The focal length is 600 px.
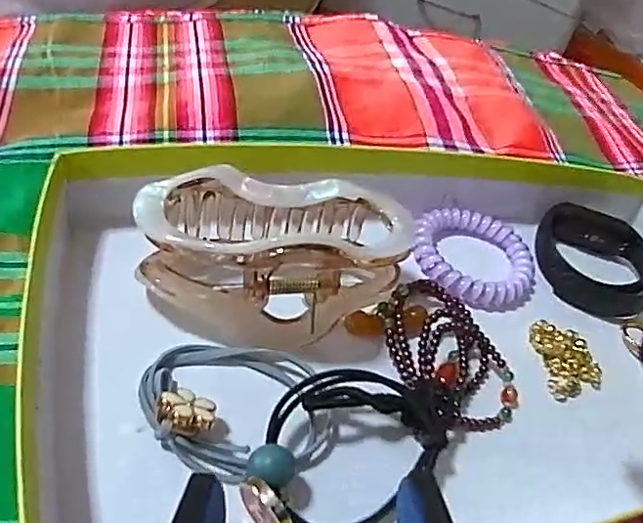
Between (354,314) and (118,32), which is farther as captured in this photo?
(118,32)

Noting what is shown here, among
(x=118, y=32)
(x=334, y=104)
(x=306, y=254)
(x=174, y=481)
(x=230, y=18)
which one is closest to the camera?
(x=174, y=481)

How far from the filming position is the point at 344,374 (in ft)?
0.57

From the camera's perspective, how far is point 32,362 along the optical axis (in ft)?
0.47

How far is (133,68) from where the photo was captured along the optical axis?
0.937 ft

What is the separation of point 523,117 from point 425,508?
0.927ft

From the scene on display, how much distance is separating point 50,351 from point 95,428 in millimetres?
26

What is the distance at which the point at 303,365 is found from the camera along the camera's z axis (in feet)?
0.61

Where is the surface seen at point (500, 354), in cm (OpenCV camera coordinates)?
(6.6, 3.3, 21.2)

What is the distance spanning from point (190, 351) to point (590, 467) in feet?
0.47

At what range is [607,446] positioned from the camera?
7.69 inches

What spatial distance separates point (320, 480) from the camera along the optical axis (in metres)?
0.17

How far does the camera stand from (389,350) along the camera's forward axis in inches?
7.91

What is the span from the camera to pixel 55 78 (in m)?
0.27

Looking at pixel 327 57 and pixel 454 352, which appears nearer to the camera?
pixel 454 352

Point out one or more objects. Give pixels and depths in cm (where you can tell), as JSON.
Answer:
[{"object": "black hair tie", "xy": [345, 444]}, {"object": "gold chain", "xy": [562, 356]}, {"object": "purple coil tie", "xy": [472, 253]}, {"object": "gold flower", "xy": [190, 404], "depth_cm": 16.1}, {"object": "black band", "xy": [594, 258]}, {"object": "dark bead bracelet", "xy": [443, 356]}]

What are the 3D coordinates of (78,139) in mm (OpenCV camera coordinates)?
(-105, -55, 244)

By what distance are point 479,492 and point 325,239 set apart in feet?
0.30
